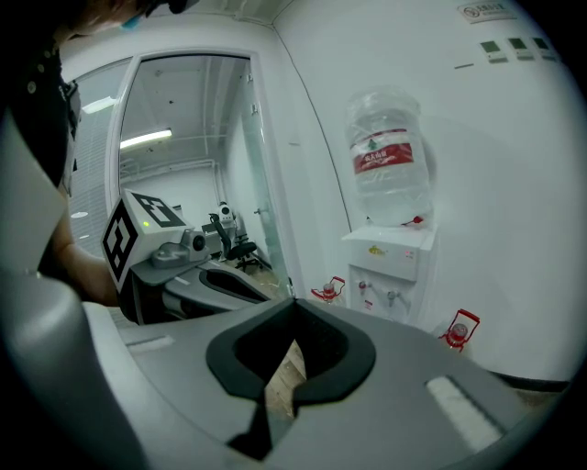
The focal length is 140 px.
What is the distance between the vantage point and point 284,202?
2.892 feet

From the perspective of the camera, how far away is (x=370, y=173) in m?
0.371

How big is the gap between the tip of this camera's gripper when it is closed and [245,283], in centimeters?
5.7

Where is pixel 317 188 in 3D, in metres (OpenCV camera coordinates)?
(0.150, -0.296, 0.908)

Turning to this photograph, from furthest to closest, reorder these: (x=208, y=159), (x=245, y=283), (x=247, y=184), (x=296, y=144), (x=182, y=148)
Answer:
(x=208, y=159) > (x=182, y=148) > (x=247, y=184) > (x=296, y=144) > (x=245, y=283)

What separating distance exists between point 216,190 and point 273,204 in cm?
374.1

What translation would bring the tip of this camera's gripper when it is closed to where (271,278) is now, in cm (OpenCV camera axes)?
(-40.1, 71.3, 211.0)

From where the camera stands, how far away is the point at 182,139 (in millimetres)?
2486

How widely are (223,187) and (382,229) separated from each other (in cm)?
436.4

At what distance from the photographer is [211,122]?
2413 millimetres

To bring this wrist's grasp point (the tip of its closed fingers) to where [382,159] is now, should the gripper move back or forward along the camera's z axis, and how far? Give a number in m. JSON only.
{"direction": "forward", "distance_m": 0.220}

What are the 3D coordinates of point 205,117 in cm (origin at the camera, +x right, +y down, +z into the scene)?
(-197.7, -252.3, 221.9)

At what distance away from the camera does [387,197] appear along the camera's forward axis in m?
0.365

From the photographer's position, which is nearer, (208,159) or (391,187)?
(391,187)

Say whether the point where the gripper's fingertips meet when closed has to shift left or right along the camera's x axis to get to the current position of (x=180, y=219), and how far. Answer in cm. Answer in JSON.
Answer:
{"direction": "left", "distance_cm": 12.1}

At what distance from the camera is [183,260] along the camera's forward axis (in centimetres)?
10.8

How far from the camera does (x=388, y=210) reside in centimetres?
39.0

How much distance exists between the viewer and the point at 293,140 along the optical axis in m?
0.865

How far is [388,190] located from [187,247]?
465 millimetres

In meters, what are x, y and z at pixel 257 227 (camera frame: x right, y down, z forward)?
(-0.609, -0.083, 2.153)

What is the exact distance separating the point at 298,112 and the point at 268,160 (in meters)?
0.457

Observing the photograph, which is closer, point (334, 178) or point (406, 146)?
point (406, 146)

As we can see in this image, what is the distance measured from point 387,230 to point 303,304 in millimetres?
436

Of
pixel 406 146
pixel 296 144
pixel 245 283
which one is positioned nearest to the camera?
pixel 245 283

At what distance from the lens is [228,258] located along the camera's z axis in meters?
2.408

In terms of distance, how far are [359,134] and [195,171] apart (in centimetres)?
454.2
